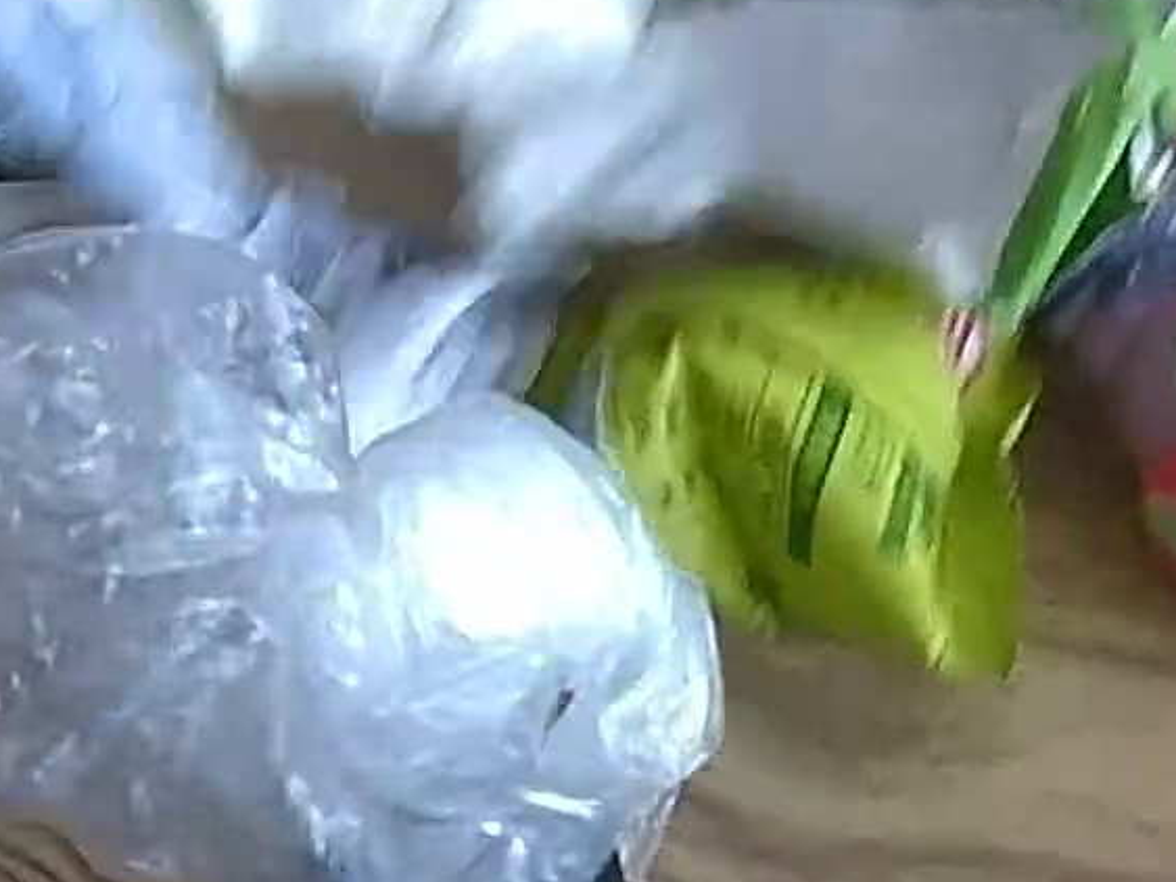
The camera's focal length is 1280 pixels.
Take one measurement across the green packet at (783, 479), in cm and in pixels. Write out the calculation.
Physical span ≈ 4.8 cm
Edge pixels: (749, 623), (836, 264)
Span in pixels = sqrt((836 - 749)^2 + (623 - 264)^2) = 369 px
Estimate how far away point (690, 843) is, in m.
0.17
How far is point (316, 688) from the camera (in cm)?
10.0
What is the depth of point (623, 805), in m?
0.11
